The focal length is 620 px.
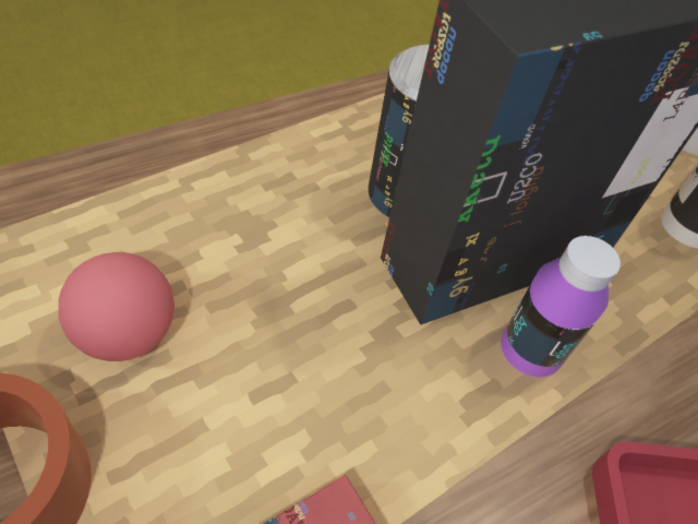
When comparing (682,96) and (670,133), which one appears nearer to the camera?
(682,96)

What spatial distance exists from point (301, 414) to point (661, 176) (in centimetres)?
28.4

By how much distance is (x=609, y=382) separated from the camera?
0.422 metres

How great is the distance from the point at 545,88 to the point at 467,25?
0.154 feet

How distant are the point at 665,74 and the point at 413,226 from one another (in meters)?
0.163

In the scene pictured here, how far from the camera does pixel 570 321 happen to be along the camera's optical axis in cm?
36.3

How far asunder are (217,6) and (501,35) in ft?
7.484

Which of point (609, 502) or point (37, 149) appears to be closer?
point (609, 502)

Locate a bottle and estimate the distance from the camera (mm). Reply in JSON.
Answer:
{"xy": [560, 307], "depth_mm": 361}

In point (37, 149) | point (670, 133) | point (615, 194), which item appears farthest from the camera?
point (37, 149)

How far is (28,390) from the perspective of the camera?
32.7 cm

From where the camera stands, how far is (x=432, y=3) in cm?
247.5

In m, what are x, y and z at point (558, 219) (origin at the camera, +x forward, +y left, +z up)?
(0.399, -0.135, 0.027)

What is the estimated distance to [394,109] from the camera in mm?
416

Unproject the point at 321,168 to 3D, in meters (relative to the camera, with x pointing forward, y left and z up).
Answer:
(0.519, 0.023, 0.078)

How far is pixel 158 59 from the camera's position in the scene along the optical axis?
2082 millimetres

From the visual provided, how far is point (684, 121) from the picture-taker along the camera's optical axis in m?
0.370

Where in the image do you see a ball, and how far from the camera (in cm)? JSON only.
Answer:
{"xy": [116, 307], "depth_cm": 34.9}

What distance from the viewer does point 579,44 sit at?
0.274m
